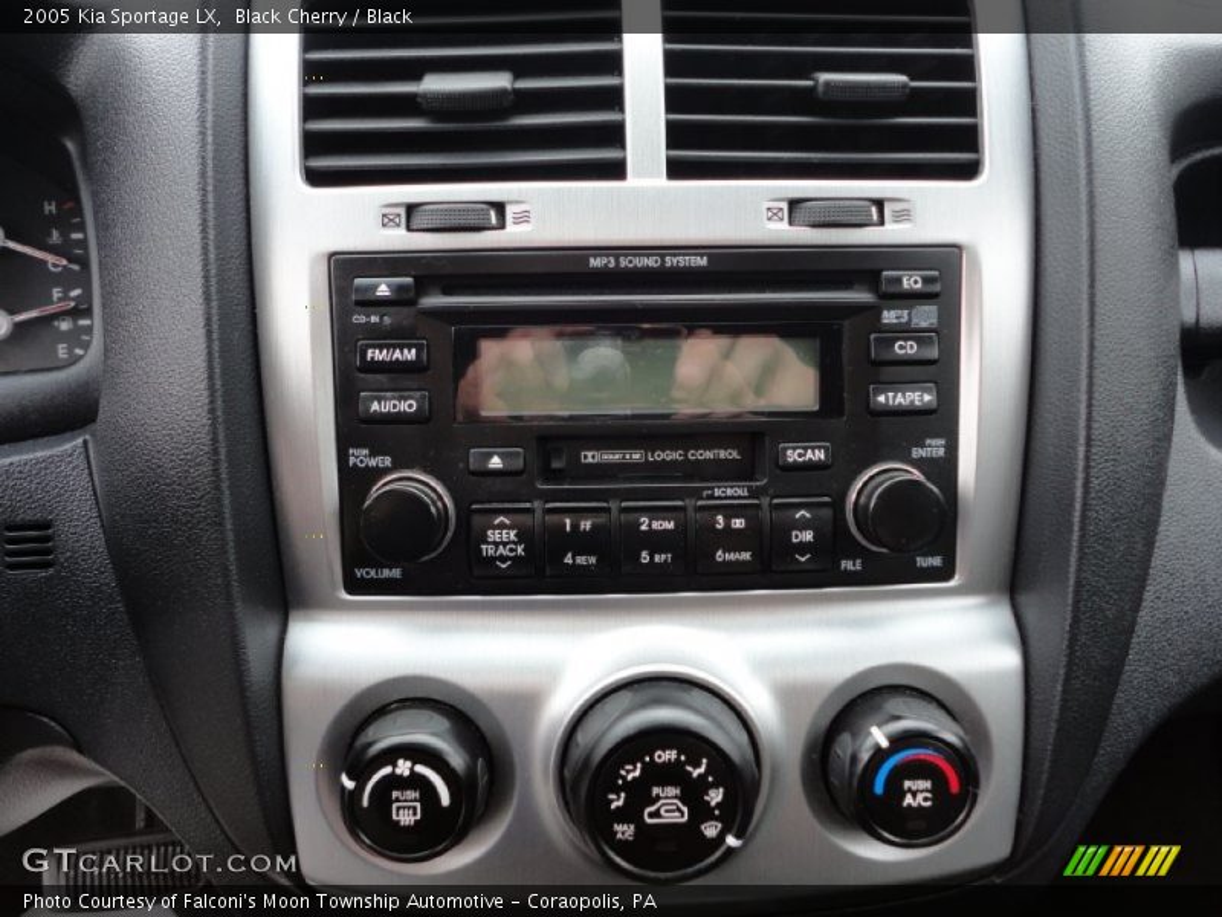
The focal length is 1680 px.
What's the real length of the car radio near column 648, row 417, longest dimension?
Estimated 18.0 cm.
Straight-line distance, the climate control panel near column 660, row 778 to the car radio near column 648, row 417?
Around 10.3 cm, point to point.
Give me a length estimate for the cd slot near column 646, row 288.
About 13.2 cm.
I need to know which is larger in reality, the radio display screen near column 634, row 372 or the climate control panel near column 660, row 778.
I think the climate control panel.
